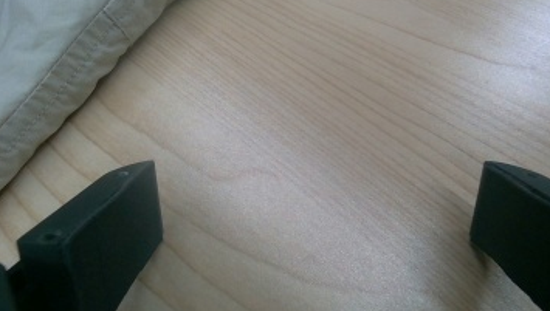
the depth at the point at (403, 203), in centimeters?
about 10 cm
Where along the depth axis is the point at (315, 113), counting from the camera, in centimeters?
about 12 cm
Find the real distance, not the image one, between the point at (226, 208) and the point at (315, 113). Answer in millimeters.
about 44 mm
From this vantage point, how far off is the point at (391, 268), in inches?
about 4 in
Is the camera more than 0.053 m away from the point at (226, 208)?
yes
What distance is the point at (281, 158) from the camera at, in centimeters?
about 11 cm
